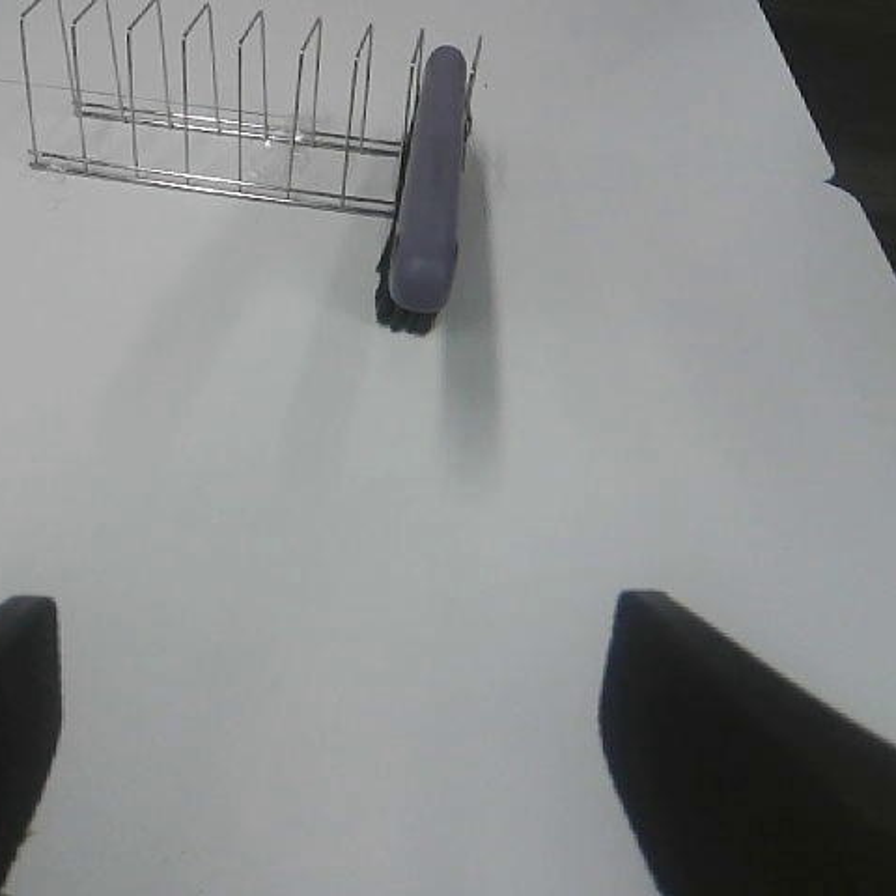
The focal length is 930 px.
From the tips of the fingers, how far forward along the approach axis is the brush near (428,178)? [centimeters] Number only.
36.9
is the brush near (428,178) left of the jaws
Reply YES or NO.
NO
